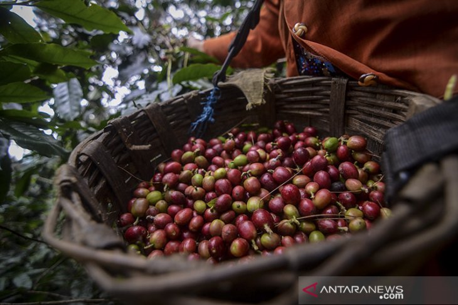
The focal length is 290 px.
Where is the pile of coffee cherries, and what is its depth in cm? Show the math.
Location: (255, 194)
Edge pixels: (120, 217), (381, 175)
Span in pixels = sqrt((381 - 120)^2 + (217 - 175)^2) = 264 px
True span ≈ 24.3 cm
Depth = focal length * true span / span in pixels = 290 * 24.3 / 264 = 26.7 cm
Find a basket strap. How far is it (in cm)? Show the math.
Location: (108, 171)
Edge pixels: (91, 142), (126, 211)
Span in pixels = sqrt((126 - 91)^2 + (211 - 142)^2) = 77 px
True span ≈ 6.9 cm
Depth = focal length * true span / span in pixels = 290 * 6.9 / 77 = 26.0 cm
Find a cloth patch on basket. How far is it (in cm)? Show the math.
Location: (251, 84)
Edge pixels: (218, 84), (267, 86)
Span in pixels = sqrt((267 - 218)^2 + (86 - 84)^2) = 49 px
True span ≈ 5.6 cm
Depth = focal length * true span / span in pixels = 290 * 5.6 / 49 = 33.1 cm
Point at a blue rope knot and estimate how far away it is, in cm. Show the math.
Location: (206, 113)
Edge pixels: (196, 135), (218, 87)
Span in pixels = sqrt((218 - 196)^2 + (135 - 87)^2) = 53 px
True span ≈ 6.1 cm
Depth = focal length * true span / span in pixels = 290 * 6.1 / 53 = 33.4 cm
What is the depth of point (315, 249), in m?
0.127
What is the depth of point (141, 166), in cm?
31.1
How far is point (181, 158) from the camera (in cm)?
32.0
